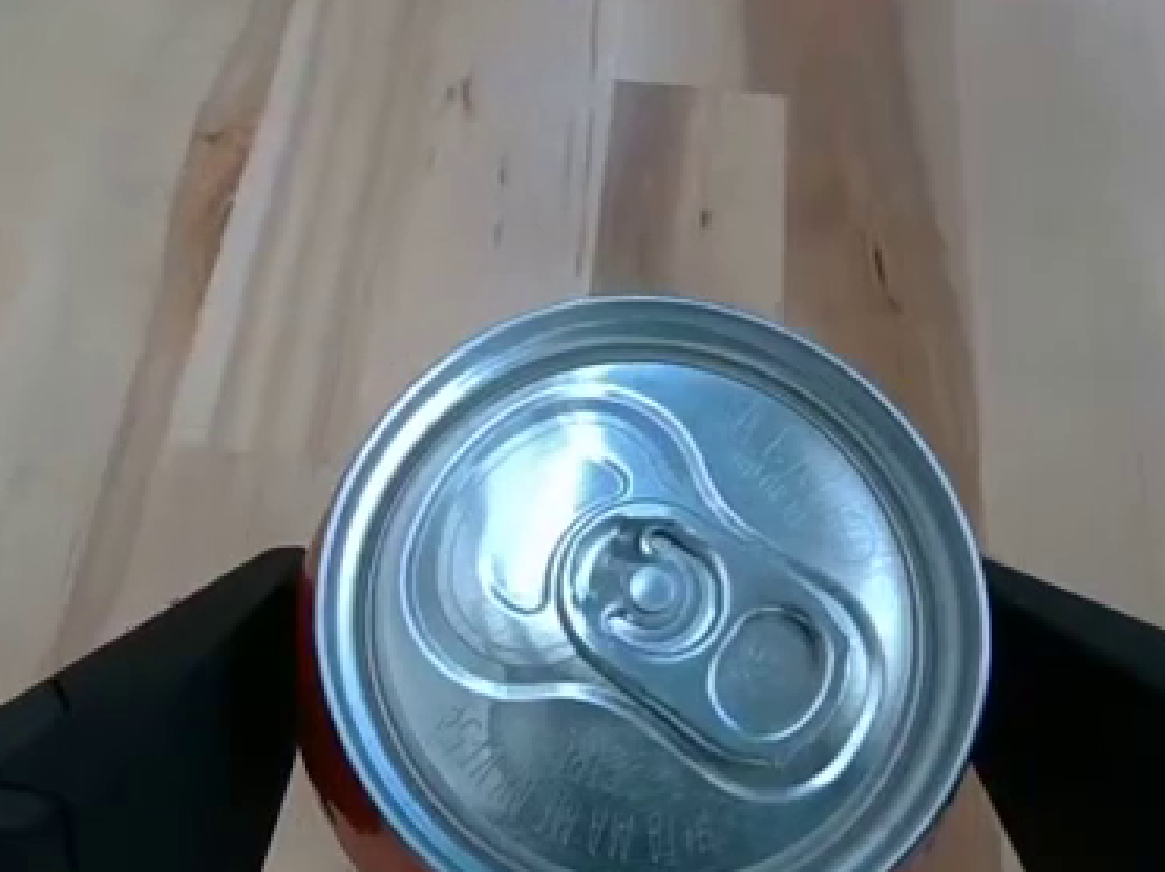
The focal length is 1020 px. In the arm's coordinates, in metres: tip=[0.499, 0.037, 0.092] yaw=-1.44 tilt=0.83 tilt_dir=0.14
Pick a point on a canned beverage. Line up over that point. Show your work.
Canned beverage: at (647, 605)
Spot straight below the gripper: (647, 588)
Error right in the image ≈ -0.003 m
Error up in the image ≈ -0.009 m
Image right, in the arm's axes = (cos(yaw), sin(yaw)) = (cos(-1.44), sin(-1.44)) = (0.130, -0.991)
Image up, in the arm's axes = (-sin(yaw), cos(yaw)) = (0.991, 0.130)
Move = error right · image right + error up · image up = -0.003 · (0.130, -0.991) + (-0.009) · (0.991, 0.130) = (-0.009, 0.002) m
Goal = tip + move = (0.499, 0.037) + (-0.009, 0.002) = (0.490, 0.039) m
Distance to move = √((-0.009)² + 0.002²) = 0.009 m
Already lined up (within 0.02 m)? 0.009 < 0.02, so yes
